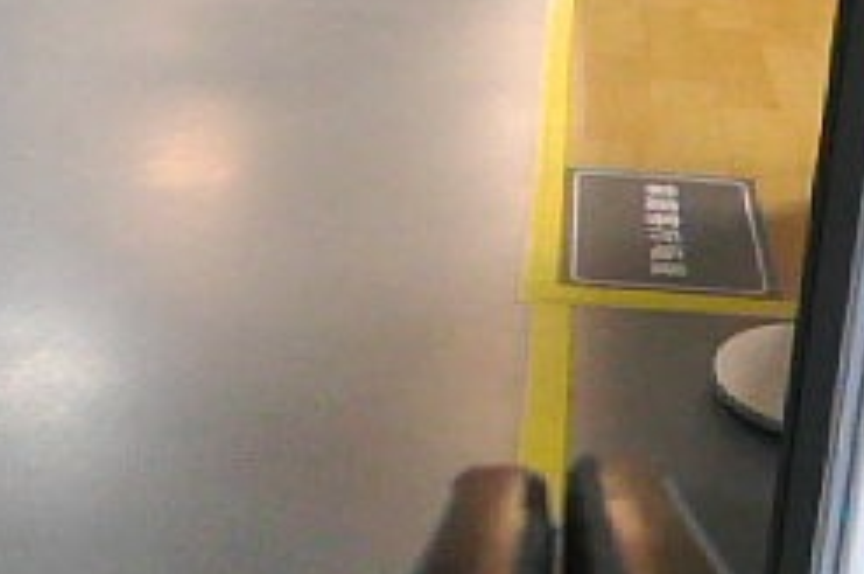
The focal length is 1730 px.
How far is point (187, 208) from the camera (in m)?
2.496
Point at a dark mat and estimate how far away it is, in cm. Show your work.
Position in the image: (666, 239)
Edge pixels: (566, 226), (765, 238)
Size in the image = sqrt((765 - 566)^2 + (238 - 226)^2) = 199 px
Real size: about 28.9 cm
Distance = focal length * real size / size in the image = 1730 * 28.9 / 199 = 251.2 cm
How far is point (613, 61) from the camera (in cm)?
325.8
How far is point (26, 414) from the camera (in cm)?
193.1
